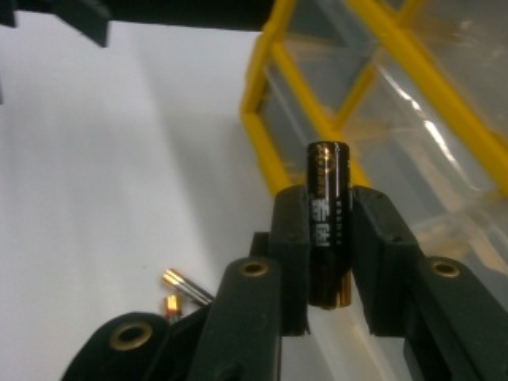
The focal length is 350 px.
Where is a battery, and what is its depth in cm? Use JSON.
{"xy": [327, 162], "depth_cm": 11.1}
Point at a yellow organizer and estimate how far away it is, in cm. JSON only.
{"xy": [470, 92], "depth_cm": 19.2}
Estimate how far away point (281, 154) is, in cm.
37.4
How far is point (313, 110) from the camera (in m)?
0.303
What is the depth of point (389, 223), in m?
0.084
